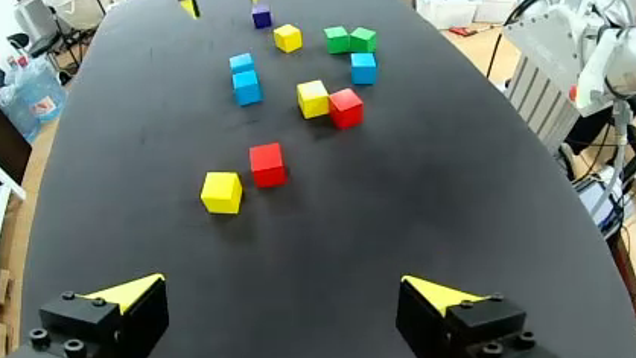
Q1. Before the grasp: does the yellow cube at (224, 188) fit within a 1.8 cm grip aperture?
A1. no

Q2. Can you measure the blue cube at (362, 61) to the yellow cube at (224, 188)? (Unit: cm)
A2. Close to 24.0 cm.

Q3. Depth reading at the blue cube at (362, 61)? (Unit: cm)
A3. 39.2 cm or so.

